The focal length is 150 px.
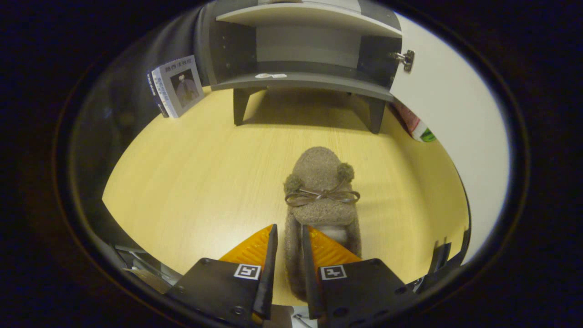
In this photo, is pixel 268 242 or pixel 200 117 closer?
pixel 268 242

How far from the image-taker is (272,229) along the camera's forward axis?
13.2cm

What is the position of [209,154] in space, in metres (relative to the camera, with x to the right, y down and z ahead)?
(-0.178, -0.036, 0.271)

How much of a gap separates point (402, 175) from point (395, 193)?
60mm

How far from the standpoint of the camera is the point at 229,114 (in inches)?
14.01

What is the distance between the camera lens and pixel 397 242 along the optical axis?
0.180m

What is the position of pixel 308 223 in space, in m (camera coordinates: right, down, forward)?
(0.013, 0.060, 0.136)

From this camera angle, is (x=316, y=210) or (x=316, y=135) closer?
(x=316, y=210)

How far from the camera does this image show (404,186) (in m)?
0.245

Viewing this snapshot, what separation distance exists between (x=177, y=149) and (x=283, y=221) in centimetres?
31.2

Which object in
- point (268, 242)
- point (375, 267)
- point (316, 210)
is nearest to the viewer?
point (375, 267)

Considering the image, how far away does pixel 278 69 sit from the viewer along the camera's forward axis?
255mm

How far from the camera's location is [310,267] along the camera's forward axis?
2.98 inches

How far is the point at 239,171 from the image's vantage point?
25.3 centimetres

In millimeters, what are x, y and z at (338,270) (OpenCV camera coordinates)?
(25, 67, 64)

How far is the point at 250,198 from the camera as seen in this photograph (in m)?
0.227

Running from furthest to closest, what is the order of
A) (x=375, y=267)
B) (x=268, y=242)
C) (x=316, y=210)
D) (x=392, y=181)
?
(x=392, y=181)
(x=316, y=210)
(x=268, y=242)
(x=375, y=267)

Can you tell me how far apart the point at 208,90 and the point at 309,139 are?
1.815ft

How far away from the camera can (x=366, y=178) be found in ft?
0.834

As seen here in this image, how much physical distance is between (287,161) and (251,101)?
0.272 m

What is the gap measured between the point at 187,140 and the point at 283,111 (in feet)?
0.864

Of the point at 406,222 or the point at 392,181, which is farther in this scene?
the point at 392,181

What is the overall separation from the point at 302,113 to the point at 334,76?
14.4cm
